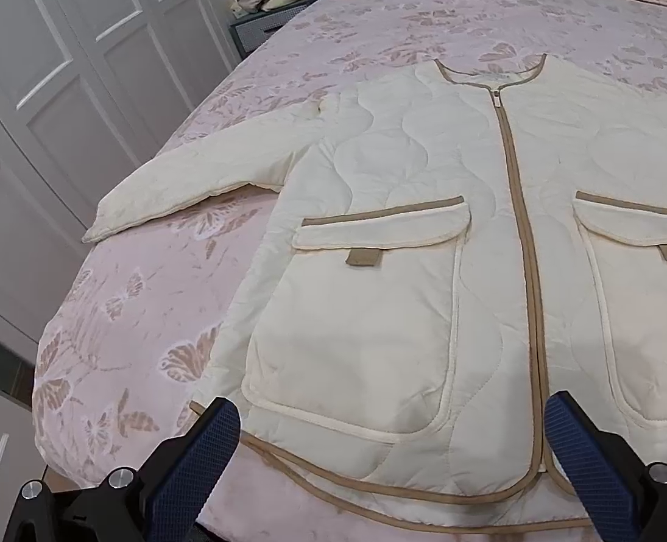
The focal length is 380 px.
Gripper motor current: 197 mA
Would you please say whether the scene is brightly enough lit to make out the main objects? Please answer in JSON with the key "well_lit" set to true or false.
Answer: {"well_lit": true}
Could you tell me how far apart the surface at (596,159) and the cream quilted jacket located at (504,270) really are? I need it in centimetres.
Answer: 18.6 centimetres.
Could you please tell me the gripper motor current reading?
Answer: 197 mA
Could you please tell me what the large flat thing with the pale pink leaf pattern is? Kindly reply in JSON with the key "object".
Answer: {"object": "bed"}
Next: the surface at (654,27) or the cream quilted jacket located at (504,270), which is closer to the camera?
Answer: The cream quilted jacket located at (504,270).
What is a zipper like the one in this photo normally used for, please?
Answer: Fastening a garment closed
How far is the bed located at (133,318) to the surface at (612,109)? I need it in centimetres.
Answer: 63.8 centimetres.
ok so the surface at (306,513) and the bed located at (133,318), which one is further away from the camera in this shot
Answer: The bed located at (133,318).
